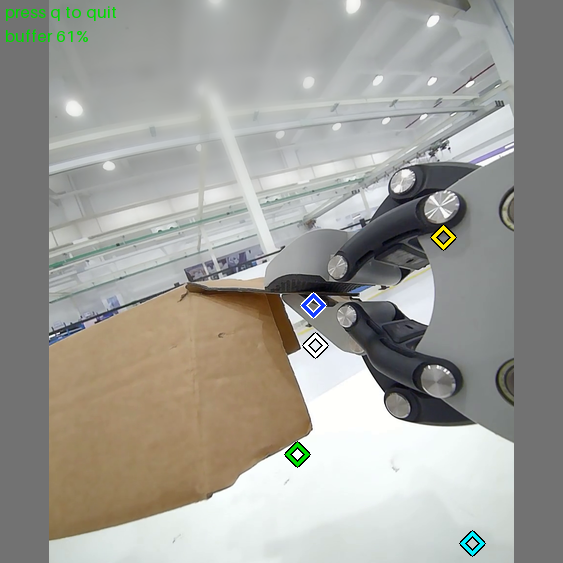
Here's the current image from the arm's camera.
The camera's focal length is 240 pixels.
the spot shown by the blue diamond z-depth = 11.0 cm.
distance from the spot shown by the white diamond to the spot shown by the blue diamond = 250.0 cm.
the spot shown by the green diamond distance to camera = 39.0 cm.
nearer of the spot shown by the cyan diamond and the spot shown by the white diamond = The spot shown by the cyan diamond.
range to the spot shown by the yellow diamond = 6.0 cm.
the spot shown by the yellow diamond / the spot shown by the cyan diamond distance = 33.3 cm.
